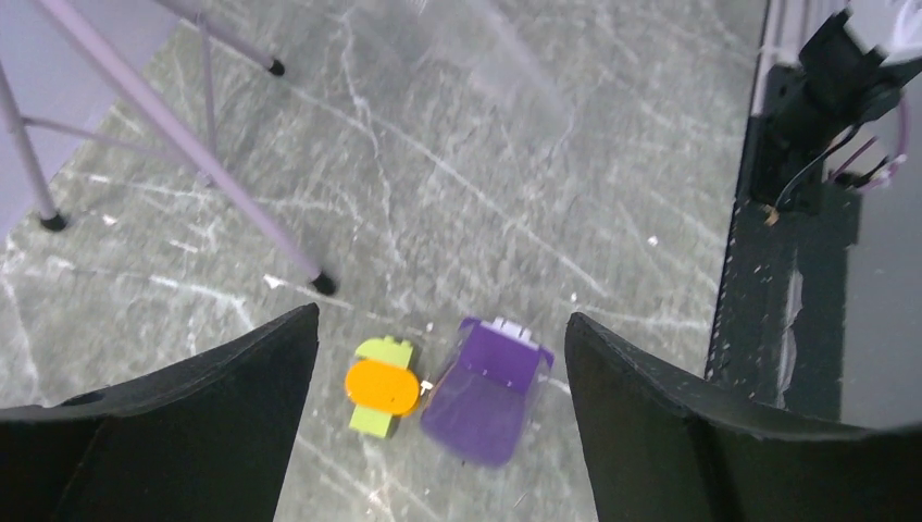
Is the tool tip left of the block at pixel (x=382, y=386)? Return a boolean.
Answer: False
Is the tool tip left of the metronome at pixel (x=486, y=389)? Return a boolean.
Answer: True
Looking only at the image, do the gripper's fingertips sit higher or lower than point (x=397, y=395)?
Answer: Higher
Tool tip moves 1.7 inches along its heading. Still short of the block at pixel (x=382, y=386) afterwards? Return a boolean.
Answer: True
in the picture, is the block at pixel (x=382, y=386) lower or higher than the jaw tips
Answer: Lower
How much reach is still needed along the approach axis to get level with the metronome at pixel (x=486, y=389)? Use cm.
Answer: 2.5 centimetres
